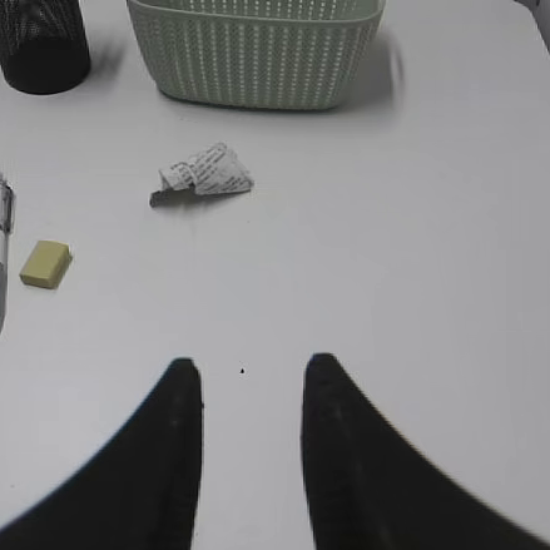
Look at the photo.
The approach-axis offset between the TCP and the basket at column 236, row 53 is 38.9 cm.
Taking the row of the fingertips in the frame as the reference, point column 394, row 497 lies below it.
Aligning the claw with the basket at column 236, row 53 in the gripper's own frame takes 0.7 cm to the left and 3.5 cm up.
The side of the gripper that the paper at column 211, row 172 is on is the left.
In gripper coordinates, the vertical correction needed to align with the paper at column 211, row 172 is 4.0 cm down.
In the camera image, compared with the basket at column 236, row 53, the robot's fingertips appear lower.
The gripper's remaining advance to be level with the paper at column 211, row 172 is 33.2 cm.
